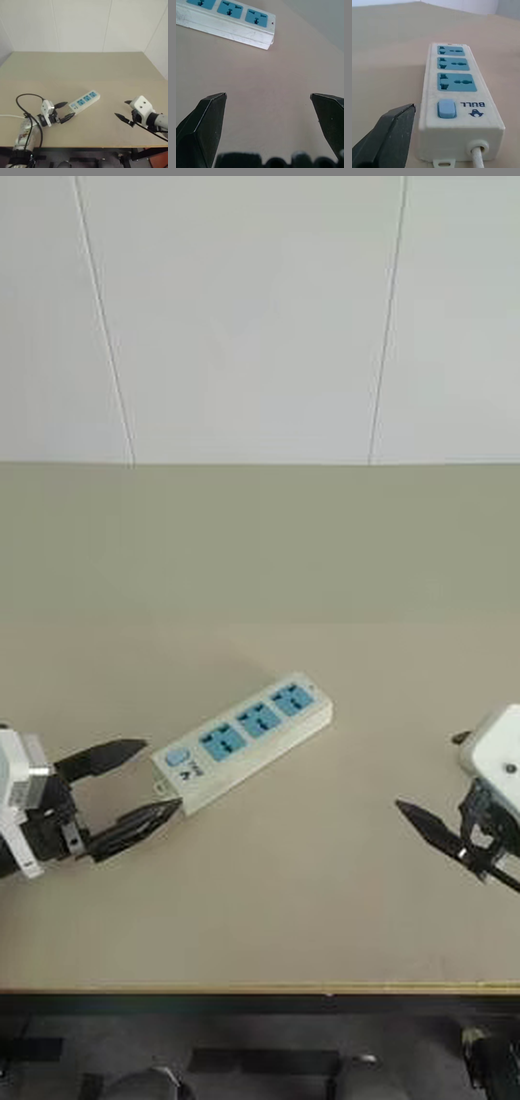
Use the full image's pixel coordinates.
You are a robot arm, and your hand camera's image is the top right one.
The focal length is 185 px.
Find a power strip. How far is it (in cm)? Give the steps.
Pixel: (459, 100)
Edges: (421, 102), (501, 118)
Span in pixels = sqrt((501 - 421)^2 + (118 - 102)^2) = 82 px
Physical span ≈ 5.8 cm
Depth = focal length * physical span / span in pixels = 185 * 5.8 / 82 = 13.1 cm
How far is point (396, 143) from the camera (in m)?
0.073
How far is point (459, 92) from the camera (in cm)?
15.0
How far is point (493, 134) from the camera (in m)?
0.121
